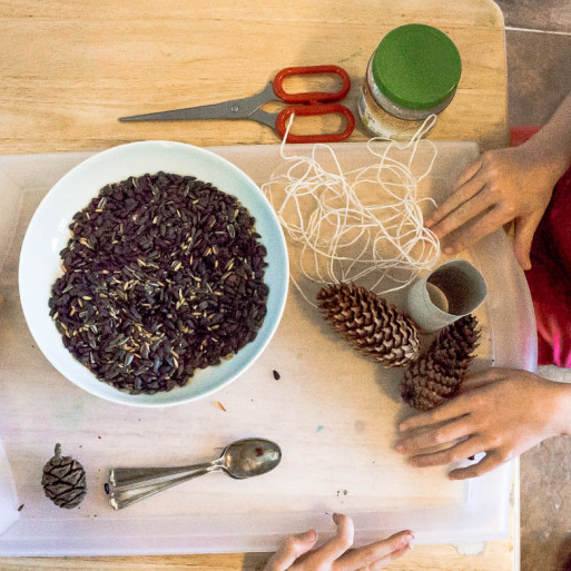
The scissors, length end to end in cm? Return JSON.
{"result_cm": 21.3}
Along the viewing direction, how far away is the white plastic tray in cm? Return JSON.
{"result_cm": 71.3}
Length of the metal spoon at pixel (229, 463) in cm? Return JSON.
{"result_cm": 15.2}
